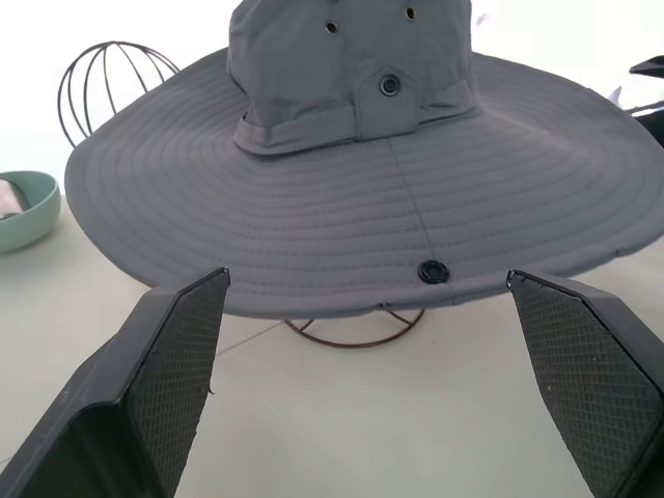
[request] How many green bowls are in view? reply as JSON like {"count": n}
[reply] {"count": 1}
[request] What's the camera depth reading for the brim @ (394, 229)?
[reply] Maybe 15.8 centimeters.
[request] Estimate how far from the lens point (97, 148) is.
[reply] Roughly 20.7 centimeters from the viewpoint.
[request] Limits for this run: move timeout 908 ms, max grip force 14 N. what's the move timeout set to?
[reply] 908 ms
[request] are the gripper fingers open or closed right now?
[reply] open, spread apart
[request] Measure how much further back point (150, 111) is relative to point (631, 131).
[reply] About 3.3 centimeters further away.
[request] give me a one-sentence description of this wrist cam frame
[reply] A grey wide-brimmed hat sits on a wire stand over a pale surface, with two dark gripper fingers in the foreground and a light green bowl off to the left.
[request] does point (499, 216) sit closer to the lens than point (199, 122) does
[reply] Yep
